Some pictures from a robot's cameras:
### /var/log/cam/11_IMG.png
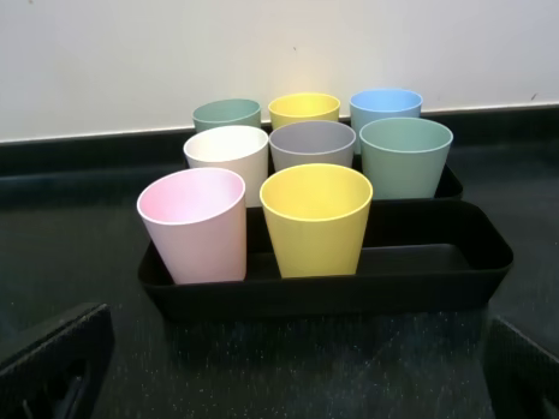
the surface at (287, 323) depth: 28.6cm
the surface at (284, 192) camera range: 29.8cm
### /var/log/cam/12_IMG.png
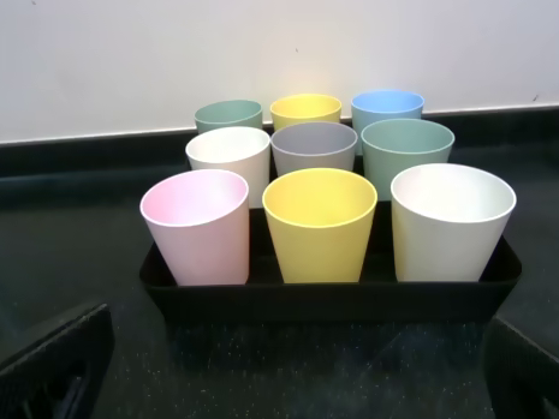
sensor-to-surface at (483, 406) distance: 22.2cm
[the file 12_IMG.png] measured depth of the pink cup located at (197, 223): 25.1cm
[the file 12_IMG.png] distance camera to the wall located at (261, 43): 48.1cm
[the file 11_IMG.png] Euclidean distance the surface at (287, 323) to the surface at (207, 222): 9.8cm
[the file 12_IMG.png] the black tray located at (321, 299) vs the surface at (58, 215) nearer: The black tray located at (321, 299)
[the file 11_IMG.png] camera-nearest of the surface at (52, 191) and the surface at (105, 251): The surface at (105, 251)
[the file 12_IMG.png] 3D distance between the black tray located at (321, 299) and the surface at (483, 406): 11.3cm
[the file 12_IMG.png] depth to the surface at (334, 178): 29.6cm
